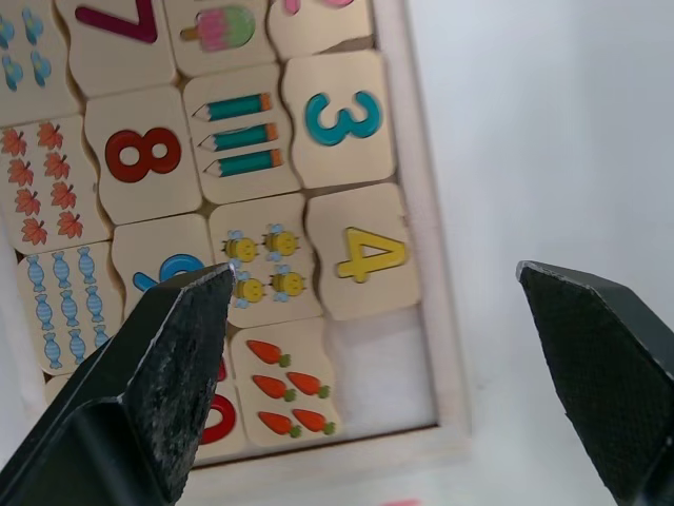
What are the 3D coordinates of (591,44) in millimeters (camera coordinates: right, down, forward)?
(73, -59, 115)

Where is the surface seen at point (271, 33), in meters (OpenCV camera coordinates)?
(-0.018, -0.059, 0.110)

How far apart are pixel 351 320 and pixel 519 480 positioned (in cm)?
7.5

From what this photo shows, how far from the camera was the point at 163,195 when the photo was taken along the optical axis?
11.4 centimetres

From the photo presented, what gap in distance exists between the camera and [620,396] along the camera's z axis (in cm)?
6.6

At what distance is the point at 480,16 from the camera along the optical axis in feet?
0.373

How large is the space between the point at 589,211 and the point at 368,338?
0.246ft

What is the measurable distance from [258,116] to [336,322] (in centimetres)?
6.2

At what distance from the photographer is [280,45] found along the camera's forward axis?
111 mm

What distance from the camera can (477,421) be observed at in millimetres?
126

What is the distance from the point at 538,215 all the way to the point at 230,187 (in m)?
0.089

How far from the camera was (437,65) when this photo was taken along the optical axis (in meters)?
0.115

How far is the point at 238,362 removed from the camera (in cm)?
11.9

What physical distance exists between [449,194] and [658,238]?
0.211ft

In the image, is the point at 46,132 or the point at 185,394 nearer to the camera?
the point at 185,394

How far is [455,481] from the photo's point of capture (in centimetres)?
12.8

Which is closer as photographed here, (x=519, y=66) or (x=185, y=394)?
(x=185, y=394)

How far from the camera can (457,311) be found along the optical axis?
122 millimetres

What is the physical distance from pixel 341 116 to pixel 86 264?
0.083 metres

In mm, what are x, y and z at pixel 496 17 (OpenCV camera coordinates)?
(45, -66, 114)
